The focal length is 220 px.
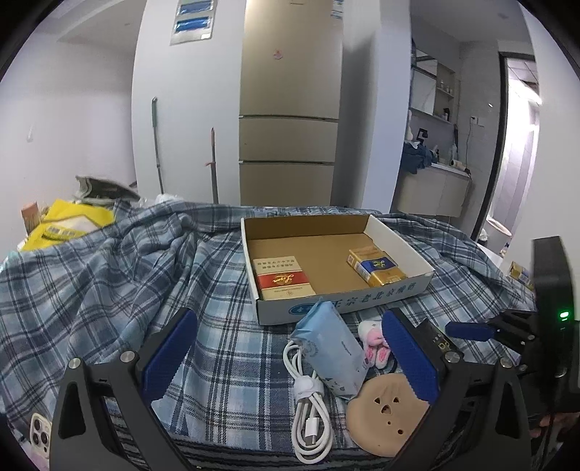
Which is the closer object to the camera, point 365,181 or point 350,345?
point 350,345

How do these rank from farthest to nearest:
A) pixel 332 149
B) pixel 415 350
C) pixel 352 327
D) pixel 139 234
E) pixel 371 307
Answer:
1. pixel 332 149
2. pixel 139 234
3. pixel 371 307
4. pixel 352 327
5. pixel 415 350

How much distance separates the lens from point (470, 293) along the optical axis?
0.886 ft

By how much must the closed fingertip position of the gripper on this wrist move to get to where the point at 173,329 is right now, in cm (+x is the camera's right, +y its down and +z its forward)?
(-5.0, 0.2, -4.8)

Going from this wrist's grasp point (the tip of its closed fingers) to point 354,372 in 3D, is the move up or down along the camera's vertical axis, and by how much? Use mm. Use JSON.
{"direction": "down", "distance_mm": 63}

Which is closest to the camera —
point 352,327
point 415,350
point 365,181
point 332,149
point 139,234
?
point 415,350

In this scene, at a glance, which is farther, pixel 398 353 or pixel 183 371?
pixel 183 371

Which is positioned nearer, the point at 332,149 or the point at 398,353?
the point at 398,353

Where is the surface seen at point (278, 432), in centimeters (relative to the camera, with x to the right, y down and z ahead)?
(-0.9, 14.5, 12.7)

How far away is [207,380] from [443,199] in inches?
74.15

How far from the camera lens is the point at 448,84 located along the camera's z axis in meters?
1.260

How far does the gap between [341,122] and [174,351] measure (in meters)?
1.753

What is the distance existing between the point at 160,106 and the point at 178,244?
5.238 ft

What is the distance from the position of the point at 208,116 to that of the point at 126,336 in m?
1.613

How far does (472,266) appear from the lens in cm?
30.2

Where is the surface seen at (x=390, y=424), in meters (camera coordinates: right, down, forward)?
(0.076, 0.137, 0.115)

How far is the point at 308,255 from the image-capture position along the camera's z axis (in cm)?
34.0

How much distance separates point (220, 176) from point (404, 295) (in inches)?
62.80

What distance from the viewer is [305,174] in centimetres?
117.9

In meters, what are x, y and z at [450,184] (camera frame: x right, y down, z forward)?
(1.250, -0.470, 1.358)

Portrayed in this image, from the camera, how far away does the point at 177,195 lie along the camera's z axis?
1.598 m

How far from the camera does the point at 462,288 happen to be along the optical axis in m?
0.281

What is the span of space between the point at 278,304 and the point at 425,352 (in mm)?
150

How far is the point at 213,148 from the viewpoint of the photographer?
47.38 inches

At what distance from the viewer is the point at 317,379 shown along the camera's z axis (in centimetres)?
15.1

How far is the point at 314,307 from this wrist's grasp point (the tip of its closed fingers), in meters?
0.043

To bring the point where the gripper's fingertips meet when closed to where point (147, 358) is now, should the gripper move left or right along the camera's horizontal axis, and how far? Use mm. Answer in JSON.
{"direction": "left", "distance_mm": 53}
